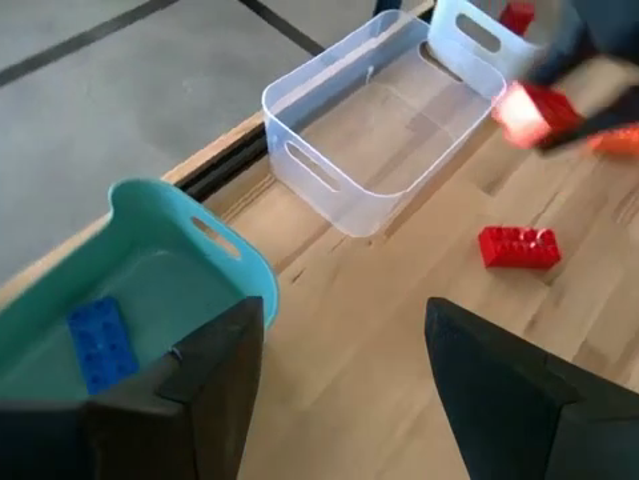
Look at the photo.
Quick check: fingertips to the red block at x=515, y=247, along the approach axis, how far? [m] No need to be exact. 0.26m.
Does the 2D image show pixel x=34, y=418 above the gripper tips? No.
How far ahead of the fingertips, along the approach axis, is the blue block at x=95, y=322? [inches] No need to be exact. 7in.
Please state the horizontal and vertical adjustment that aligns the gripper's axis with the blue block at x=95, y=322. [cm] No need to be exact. 16cm to the left, then 10cm down.
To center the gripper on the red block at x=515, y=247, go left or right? Right.
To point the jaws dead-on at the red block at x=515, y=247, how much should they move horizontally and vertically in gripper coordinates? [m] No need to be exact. 0.17m to the right, then 0.08m down.
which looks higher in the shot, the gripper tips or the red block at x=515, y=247 The red block at x=515, y=247.
